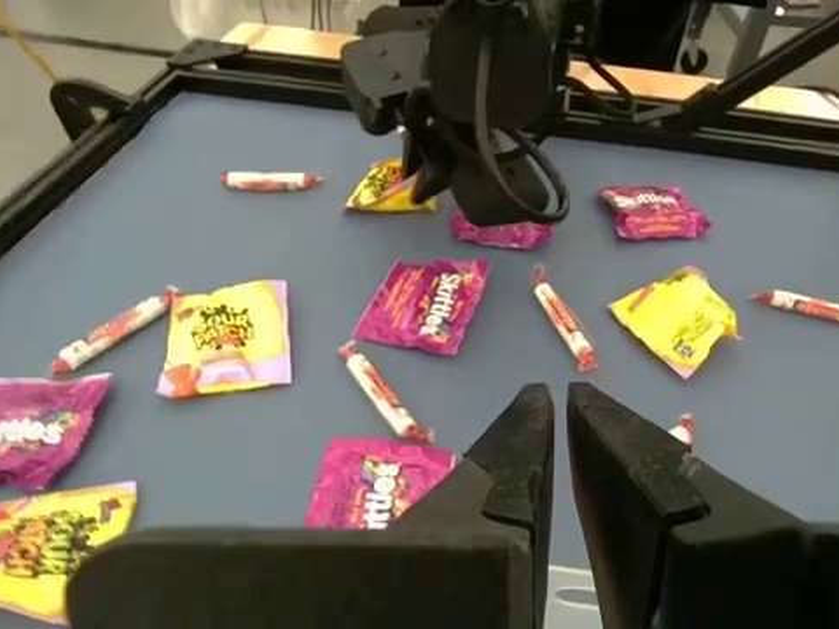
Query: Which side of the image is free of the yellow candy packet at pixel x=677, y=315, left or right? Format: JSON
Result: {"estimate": "left"}
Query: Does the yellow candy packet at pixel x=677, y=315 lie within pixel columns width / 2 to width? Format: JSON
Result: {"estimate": "yes"}
